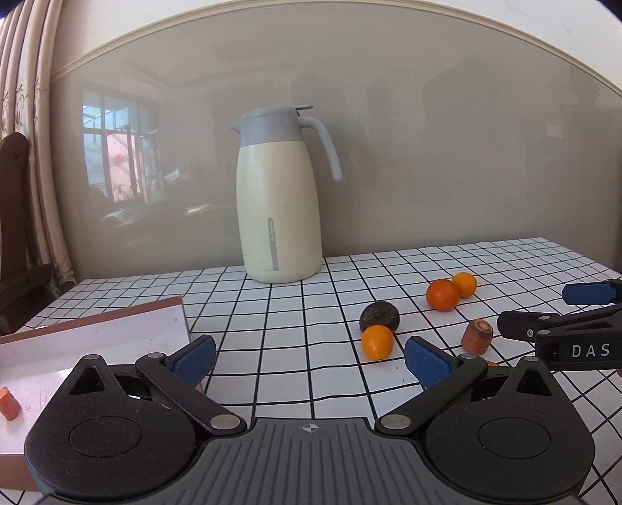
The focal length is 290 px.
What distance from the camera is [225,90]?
47.0 cm

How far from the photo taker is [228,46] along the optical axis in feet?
1.430

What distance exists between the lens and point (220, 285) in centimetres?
46.4

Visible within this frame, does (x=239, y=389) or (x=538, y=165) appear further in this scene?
(x=538, y=165)

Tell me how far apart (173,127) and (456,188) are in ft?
1.971

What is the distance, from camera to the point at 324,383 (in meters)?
0.240

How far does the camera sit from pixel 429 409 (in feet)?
0.211

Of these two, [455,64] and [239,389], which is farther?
[455,64]

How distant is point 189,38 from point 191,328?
56.8cm

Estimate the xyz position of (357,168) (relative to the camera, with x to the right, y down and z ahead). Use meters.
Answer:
(0.090, -0.195, 0.533)

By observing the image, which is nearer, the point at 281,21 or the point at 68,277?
the point at 281,21

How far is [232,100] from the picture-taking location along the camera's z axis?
47.8 centimetres

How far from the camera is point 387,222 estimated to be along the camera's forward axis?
0.569 meters

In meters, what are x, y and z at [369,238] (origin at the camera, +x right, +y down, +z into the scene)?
(0.117, -0.062, 0.578)

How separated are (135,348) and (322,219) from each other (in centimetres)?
40.4

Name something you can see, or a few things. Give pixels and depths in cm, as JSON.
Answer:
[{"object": "small orange fruit", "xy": [377, 342], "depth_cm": 25.3}, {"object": "brown box", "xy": [97, 342], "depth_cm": 27.8}, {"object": "dark fruit", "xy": [379, 317], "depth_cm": 28.8}, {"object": "cream jug", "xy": [278, 194], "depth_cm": 41.1}]

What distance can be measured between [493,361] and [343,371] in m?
0.148

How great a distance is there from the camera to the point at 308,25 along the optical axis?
1.407 ft
